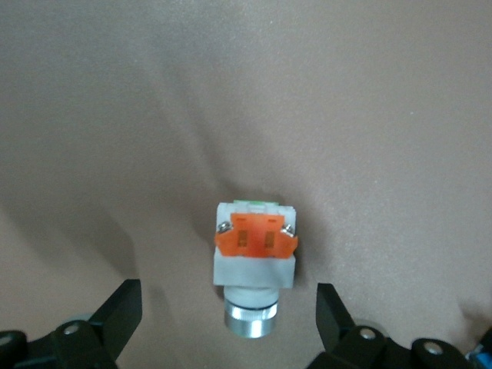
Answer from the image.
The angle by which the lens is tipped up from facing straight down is 8 deg.
